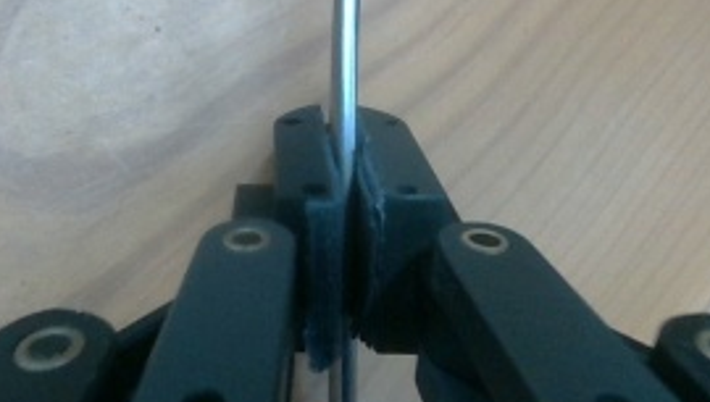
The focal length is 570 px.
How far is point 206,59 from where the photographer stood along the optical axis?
0.102 m

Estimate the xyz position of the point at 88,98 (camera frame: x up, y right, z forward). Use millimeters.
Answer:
(18, -46, 95)

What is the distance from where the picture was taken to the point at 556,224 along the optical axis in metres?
0.128

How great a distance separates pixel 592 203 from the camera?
0.131 metres

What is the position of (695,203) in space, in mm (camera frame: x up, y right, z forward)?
(-1, 79, 141)

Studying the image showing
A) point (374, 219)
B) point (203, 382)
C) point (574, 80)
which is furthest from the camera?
point (574, 80)

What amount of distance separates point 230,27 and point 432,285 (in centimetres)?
6.0

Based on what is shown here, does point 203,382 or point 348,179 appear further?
point 348,179

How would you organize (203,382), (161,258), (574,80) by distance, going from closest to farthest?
(203,382)
(161,258)
(574,80)

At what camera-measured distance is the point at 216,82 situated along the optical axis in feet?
0.337

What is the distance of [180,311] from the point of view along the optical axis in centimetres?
6.0

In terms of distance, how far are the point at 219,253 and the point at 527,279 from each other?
3.7 cm

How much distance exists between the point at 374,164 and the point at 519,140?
52 mm

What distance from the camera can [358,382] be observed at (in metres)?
0.111

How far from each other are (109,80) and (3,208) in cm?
2.8

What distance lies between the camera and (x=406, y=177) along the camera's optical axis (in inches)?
3.22

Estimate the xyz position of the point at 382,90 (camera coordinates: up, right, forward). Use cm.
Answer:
(2.2, 0.5, 11.4)

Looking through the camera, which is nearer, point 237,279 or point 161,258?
point 237,279

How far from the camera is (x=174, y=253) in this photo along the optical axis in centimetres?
10.0

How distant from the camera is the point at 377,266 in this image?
8.0 cm

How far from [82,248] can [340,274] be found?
0.046 meters

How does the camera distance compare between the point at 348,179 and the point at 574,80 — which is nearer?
the point at 348,179
